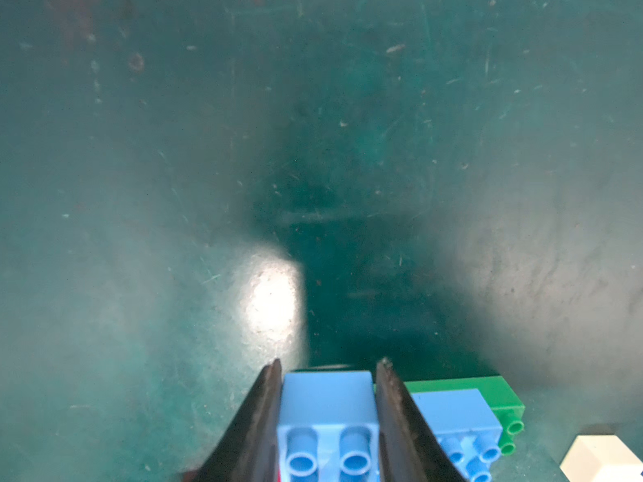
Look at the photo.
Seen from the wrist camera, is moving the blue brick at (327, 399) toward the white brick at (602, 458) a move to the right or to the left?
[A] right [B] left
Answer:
[A]
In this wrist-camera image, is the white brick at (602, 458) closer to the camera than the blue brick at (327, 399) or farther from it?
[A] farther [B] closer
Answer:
[A]
